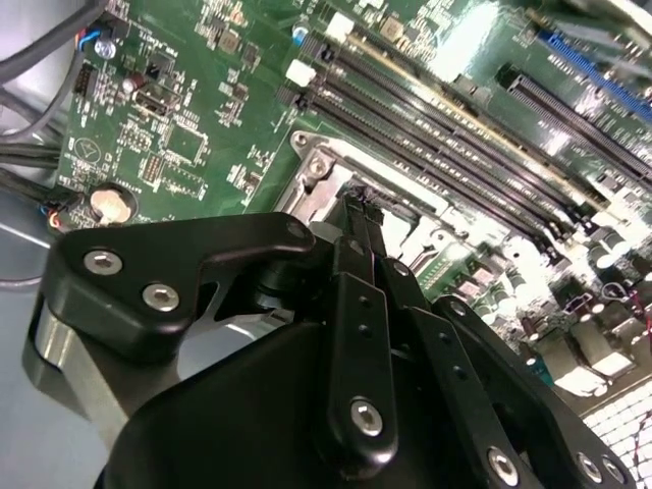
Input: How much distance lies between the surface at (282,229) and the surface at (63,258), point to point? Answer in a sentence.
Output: A string stretched from the surface at (282,229) to the surface at (63,258) would measure 5.4 centimetres.
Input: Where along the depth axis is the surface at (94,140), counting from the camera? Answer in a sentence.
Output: The surface at (94,140) appears at a camera distance of 18.7 centimetres.
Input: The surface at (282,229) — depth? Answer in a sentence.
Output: Looking through the camera, the surface at (282,229) is about 11.0 centimetres away.
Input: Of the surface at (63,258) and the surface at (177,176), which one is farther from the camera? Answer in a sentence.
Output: As for the surface at (177,176) and the surface at (63,258), the farther away is the surface at (177,176).
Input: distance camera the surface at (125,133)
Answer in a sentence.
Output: The surface at (125,133) lies at roughly 18.5 centimetres from the camera.
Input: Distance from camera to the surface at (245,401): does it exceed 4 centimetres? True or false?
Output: true
